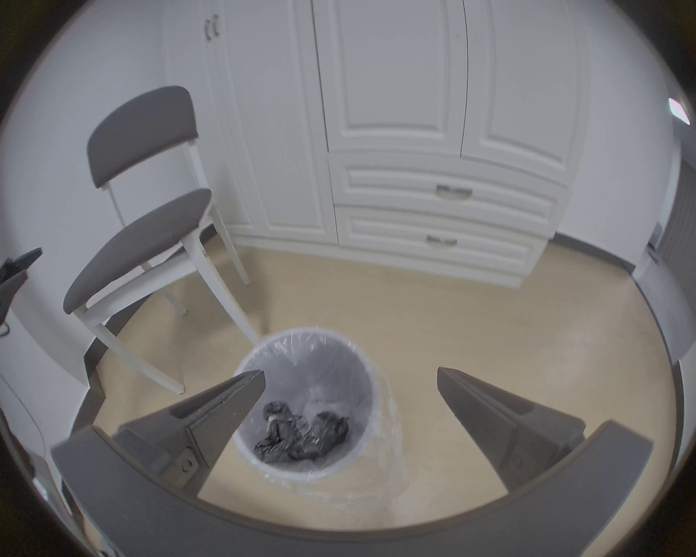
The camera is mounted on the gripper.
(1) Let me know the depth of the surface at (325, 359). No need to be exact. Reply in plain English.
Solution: Looking through the camera, the surface at (325, 359) is about 31 cm away.
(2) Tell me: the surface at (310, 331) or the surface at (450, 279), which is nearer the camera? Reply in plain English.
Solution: Of the two, the surface at (310, 331) and the surface at (450, 279), the one nearest the camera is the surface at (310, 331).
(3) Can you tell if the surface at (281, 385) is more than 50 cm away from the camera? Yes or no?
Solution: No
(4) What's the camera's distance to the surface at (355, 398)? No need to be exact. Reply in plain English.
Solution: The z-distance from the camera to the surface at (355, 398) is 27 cm.
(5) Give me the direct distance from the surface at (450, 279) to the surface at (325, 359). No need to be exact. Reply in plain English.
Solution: The surface at (325, 359) lies at a distance from the surface at (450, 279) of about 62 cm.
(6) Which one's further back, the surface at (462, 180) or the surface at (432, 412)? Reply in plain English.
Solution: Looking at the surface at (462, 180) and the surface at (432, 412), the one further back is the surface at (462, 180).
